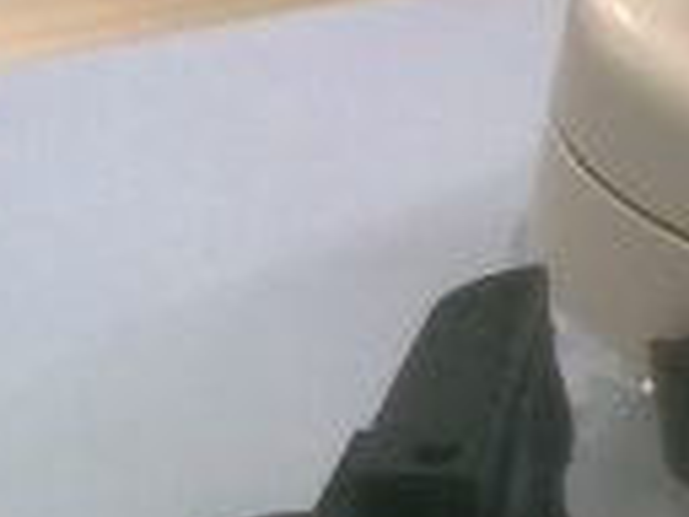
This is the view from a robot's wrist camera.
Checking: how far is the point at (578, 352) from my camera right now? 18 centimeters
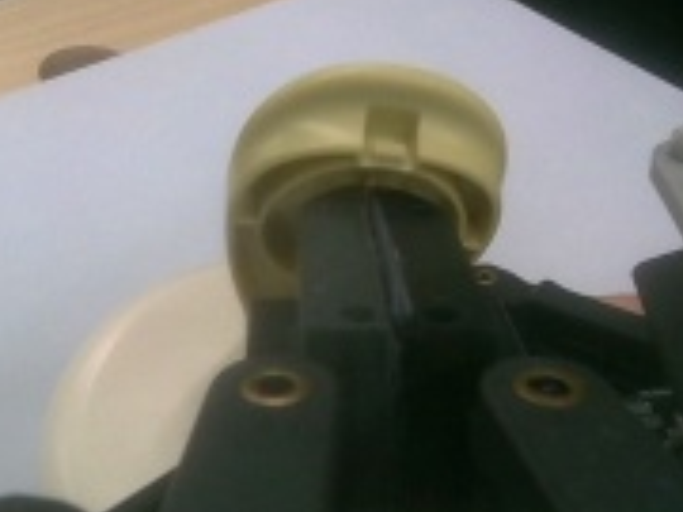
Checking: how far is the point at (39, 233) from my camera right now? 29 centimeters
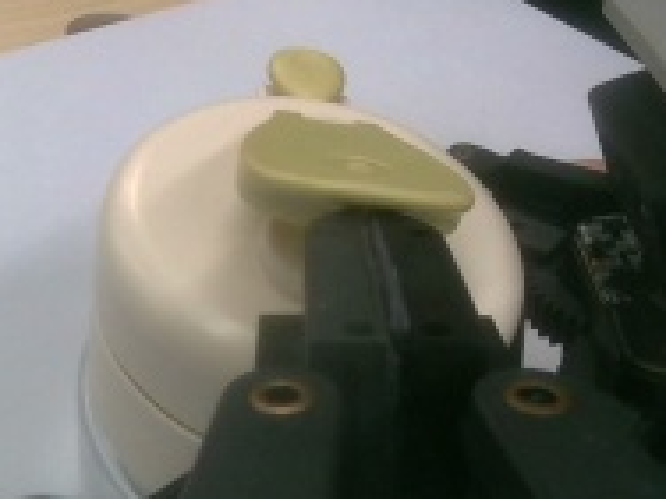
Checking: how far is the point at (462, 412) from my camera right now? 8 centimeters
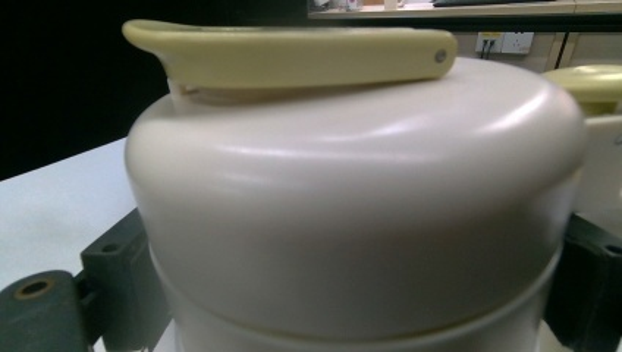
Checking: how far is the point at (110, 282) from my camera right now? 6 centimeters
